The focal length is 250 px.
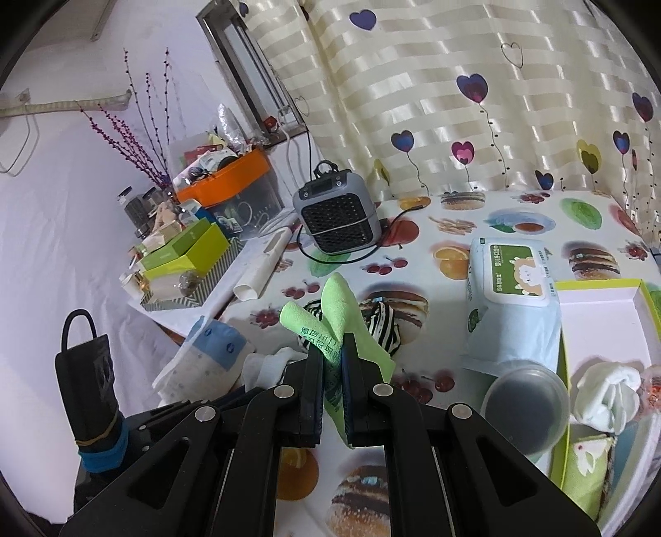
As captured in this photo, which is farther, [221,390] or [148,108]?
[148,108]

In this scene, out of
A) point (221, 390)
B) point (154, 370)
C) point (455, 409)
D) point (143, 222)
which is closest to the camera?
point (455, 409)

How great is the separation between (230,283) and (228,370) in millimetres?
281

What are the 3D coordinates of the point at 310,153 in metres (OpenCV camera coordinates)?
(-0.044, -0.305, 0.572)

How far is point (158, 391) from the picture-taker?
248 millimetres

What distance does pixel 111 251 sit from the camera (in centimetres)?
76.2

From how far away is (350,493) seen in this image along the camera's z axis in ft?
0.53

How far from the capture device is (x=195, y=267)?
542 mm

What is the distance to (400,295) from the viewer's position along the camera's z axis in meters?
0.32

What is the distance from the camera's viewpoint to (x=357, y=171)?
21.41 inches

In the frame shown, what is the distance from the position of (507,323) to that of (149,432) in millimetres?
301

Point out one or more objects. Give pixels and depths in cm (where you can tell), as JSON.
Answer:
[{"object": "lidded plastic cup", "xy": [525, 405], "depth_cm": 11.6}, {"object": "rolled white sock", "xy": [607, 393]}, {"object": "yellow-green box", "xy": [599, 289]}, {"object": "green cloth", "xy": [339, 306], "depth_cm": 12.7}]

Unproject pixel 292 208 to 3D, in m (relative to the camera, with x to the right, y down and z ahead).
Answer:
(-0.109, -0.209, 0.748)

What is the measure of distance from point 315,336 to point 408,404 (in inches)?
2.06

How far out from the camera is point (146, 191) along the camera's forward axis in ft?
2.87

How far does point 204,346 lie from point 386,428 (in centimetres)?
28.3

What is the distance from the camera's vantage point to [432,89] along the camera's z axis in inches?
14.12
